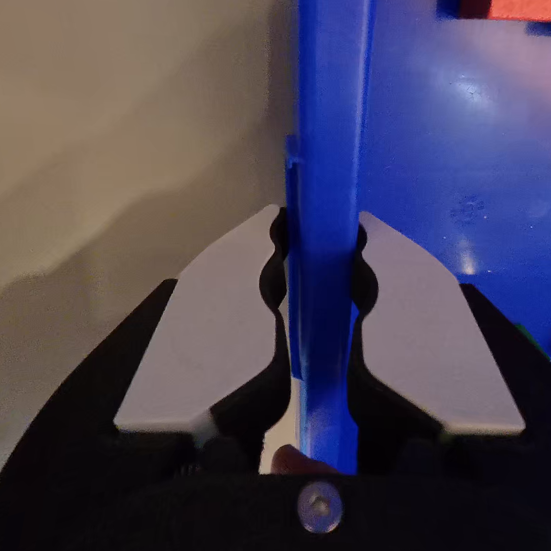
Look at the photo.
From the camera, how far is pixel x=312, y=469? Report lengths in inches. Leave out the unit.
6
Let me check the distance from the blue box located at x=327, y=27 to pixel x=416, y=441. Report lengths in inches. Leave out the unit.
3
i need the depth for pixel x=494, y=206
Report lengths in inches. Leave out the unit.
6
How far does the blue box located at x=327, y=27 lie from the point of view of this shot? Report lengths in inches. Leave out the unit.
3
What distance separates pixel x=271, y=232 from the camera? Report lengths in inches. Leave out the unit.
4
